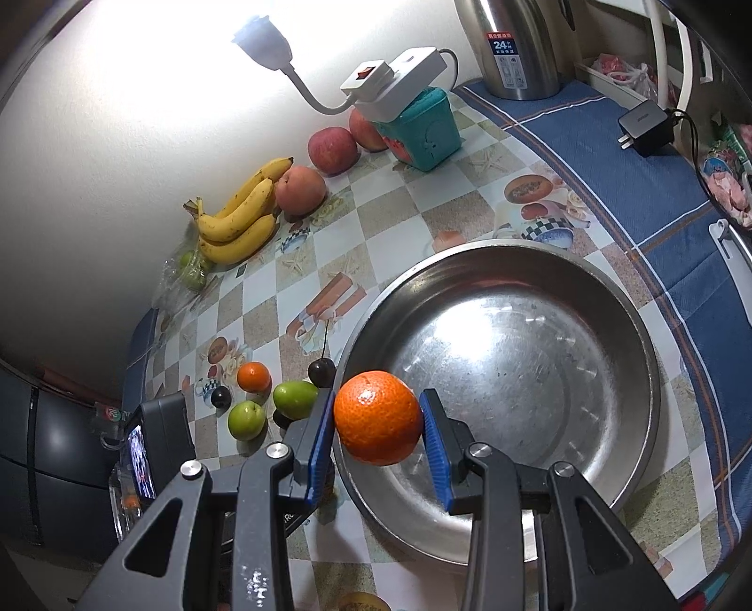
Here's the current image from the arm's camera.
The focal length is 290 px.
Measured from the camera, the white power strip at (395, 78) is 211 millimetres away.
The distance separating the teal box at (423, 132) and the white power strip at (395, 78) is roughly 70 millimetres.
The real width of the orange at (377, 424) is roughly 33 millimetres.
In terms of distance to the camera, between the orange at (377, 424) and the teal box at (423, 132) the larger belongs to the teal box.
